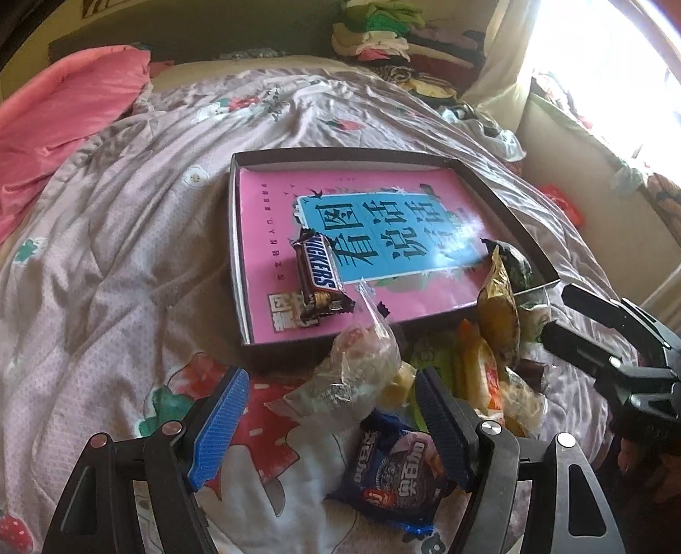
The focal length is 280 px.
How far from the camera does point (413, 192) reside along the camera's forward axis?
317 mm

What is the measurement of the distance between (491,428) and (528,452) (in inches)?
0.60

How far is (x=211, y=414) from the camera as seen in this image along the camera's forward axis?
0.075 m

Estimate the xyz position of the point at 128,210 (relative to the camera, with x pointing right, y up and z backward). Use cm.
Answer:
(-20.7, 7.0, -21.0)

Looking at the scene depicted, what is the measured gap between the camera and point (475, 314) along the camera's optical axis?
0.600 feet

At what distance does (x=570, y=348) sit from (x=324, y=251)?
0.573 feet

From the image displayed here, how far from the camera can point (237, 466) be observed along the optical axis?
112 millimetres

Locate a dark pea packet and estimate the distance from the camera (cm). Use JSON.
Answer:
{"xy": [514, 260], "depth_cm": 22.4}

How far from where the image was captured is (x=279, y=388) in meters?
0.146

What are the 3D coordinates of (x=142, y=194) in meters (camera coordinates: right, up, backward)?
(-0.202, 0.089, -0.226)

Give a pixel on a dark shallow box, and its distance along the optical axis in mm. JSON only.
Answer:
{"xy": [504, 213], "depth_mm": 295}

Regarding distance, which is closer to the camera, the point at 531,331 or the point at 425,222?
the point at 531,331

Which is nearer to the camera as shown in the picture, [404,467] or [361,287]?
[404,467]

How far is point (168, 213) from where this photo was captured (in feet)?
0.705

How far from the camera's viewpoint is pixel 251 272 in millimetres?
203

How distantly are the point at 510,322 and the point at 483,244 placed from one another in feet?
0.469

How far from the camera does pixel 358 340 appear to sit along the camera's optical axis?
0.126 metres

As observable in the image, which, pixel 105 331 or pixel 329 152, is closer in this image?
pixel 105 331

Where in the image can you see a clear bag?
(359,364)

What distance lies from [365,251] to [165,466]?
21.2cm

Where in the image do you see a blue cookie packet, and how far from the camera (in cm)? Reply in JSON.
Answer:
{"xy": [397, 477], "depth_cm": 12.0}
